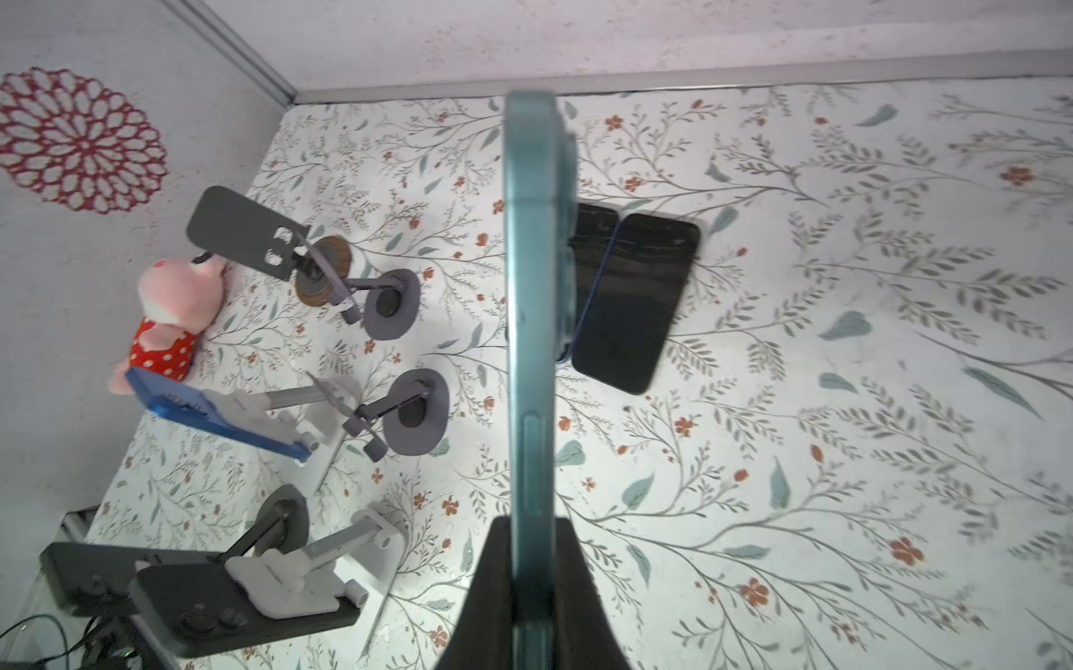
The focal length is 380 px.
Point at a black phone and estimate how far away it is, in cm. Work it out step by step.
Pixel: (616, 347)
Edges: (603, 382), (663, 217)
Size in the image = √((663 − 603)² + (382 − 217)²) = 176 px
Real size ≈ 14.6 cm
Distance = focal length × real size ÷ size in the image = 380 × 14.6 ÷ 176 = 31.5 cm
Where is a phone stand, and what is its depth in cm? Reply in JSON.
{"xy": [236, 229], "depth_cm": 41.0}
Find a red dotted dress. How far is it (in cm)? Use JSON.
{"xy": [169, 361], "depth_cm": 52.0}
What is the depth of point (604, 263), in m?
0.345
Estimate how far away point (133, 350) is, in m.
0.507
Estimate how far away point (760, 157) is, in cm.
32.5
